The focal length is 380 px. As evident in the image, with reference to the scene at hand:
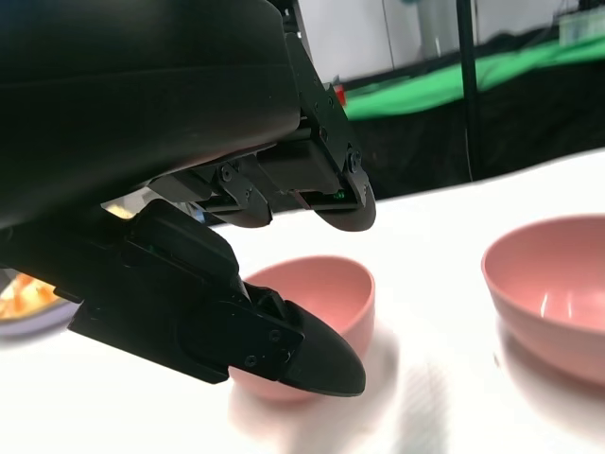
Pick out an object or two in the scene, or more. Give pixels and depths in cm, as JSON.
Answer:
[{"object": "white desk", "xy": [444, 378], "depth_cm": 23.2}]

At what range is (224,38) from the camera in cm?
7.4

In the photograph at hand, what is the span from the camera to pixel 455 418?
20.5 centimetres

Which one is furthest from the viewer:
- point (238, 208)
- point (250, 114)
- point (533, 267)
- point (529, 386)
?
point (533, 267)

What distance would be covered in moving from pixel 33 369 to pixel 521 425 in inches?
16.34

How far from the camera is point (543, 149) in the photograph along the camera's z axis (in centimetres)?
72.1

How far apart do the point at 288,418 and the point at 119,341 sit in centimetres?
17.9

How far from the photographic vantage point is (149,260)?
0.083 meters

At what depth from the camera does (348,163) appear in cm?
12.9

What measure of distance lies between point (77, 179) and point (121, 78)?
0.058 ft

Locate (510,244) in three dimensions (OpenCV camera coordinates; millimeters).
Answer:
(130, 11, 238)

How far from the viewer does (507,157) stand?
0.730 m

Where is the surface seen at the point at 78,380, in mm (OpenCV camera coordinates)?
(-199, 134, 323)

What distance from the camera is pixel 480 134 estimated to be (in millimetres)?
715

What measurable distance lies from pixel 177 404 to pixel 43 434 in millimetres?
102

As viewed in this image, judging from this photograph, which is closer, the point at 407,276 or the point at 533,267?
the point at 533,267

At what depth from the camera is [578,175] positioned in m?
0.452

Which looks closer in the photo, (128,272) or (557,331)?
(128,272)
